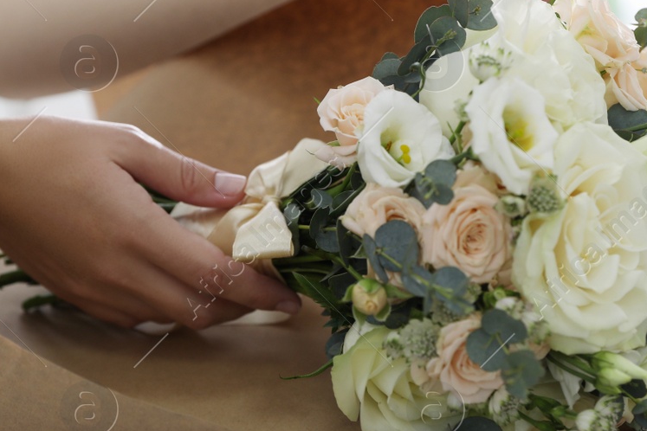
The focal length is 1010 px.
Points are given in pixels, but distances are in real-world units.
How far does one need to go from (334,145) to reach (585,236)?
175 mm

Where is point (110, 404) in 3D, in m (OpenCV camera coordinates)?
(-0.11, 0.10, 0.51)

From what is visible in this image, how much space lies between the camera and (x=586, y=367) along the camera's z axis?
0.50 meters

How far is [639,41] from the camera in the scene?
589mm

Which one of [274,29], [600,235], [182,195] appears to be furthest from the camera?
[274,29]

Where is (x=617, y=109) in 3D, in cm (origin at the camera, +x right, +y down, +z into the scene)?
(16, -6, 56)

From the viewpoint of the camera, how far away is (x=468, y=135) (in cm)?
51

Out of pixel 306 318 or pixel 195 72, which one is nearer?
pixel 306 318

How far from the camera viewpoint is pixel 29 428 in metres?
0.53

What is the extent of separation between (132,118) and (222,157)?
10cm

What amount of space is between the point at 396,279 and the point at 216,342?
0.19m

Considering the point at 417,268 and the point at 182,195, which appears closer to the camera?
the point at 417,268

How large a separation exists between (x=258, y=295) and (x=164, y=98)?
34 cm

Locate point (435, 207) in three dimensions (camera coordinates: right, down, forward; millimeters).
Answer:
(54, -4, 493)

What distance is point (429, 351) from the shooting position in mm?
500

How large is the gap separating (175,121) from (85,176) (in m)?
0.29

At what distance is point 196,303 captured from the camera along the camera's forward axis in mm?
637

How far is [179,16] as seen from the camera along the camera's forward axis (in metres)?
0.89

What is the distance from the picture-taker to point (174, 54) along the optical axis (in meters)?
0.93

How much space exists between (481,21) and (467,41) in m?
0.01

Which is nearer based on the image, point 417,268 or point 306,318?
point 417,268

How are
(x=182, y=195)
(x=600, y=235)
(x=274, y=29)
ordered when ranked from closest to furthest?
1. (x=600, y=235)
2. (x=182, y=195)
3. (x=274, y=29)

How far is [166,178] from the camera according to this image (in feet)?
2.12
